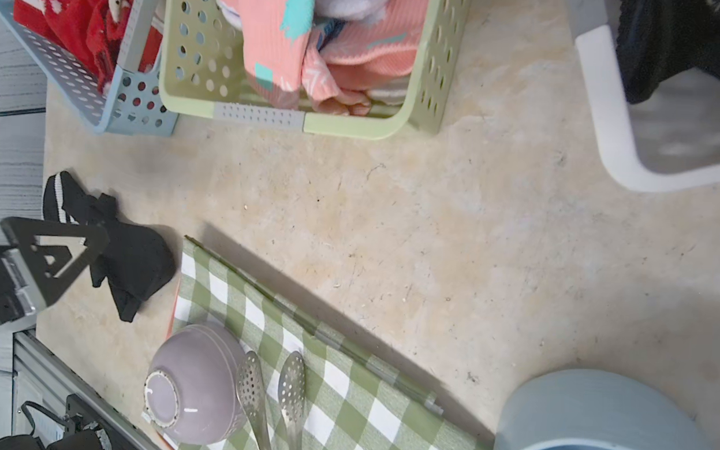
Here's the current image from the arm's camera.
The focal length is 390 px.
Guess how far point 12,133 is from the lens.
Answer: Point 12,133 sits about 53.4 cm away.
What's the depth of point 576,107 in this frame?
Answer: Close to 25.3 cm.
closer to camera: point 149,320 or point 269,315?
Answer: Point 269,315.
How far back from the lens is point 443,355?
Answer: Roughly 28.3 cm from the viewpoint.
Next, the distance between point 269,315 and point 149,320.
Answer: I get 20.1 cm.
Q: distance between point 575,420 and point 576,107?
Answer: 16.1 cm
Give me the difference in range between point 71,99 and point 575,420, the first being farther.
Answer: It's 16.0 cm deeper.
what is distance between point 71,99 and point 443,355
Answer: I'd say 40.1 cm.
